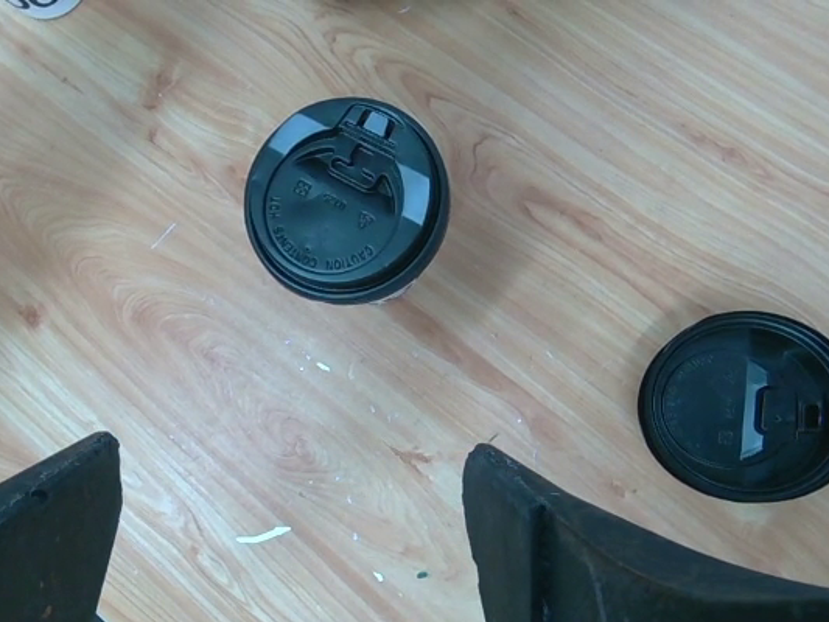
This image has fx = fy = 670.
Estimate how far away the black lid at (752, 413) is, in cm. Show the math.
Actual size ≈ 9.1 cm
Edges: (752, 313), (752, 501)
Apparent size = 501 - 313 = 188 px
Depth = focal length * actual size / apparent size = 670 * 9.1 / 188 = 32.4 cm
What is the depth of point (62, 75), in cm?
44.0
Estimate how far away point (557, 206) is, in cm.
37.5
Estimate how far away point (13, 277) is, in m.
0.44
